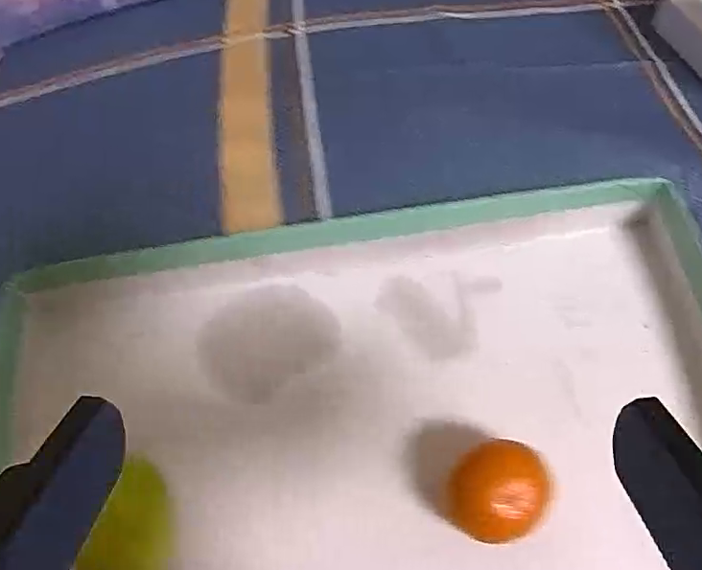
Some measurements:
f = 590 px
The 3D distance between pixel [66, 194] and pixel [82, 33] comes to 0.149 meters.
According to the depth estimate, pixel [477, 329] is 0.225 meters from the camera.
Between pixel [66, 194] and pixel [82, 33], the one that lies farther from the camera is pixel [82, 33].
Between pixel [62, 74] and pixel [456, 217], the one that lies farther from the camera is pixel [62, 74].
